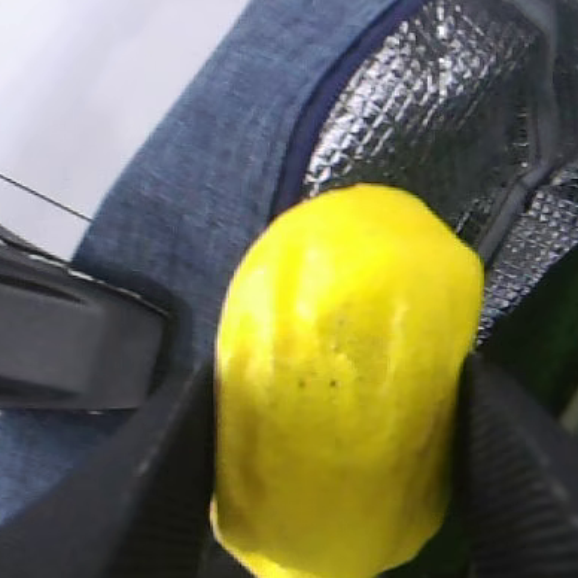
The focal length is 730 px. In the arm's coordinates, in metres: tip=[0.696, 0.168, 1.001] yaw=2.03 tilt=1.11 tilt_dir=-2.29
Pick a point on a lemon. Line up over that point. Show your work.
Lemon: pixel (343, 392)
Going straight down, the gripper lands at: (331, 412)
Offset right in the image ≈ 0.013 m
Offset up in the image ≈ -0.004 m
Image right, in the arm's axes = (cos(yaw), sin(yaw)) = (cos(2.03), sin(2.03)) = (-0.443, 0.896)
Image up, in the arm's axes = (-sin(yaw), cos(yaw)) = (-0.896, -0.443)
Move = offset right * image right + offset up * image up = 0.013 * (-0.443, 0.896) + (-0.004) * (-0.896, -0.443) = (-0.002, 0.013) m
Target = tip + move = (0.696, 0.168) + (-0.002, 0.013) = (0.694, 0.181) m
Length of the move = sqrt((-0.002)^2 + 0.013^2) = 0.013 m
Lined up before moving (within 0.02 m)? 0.013 < 0.02, so yes
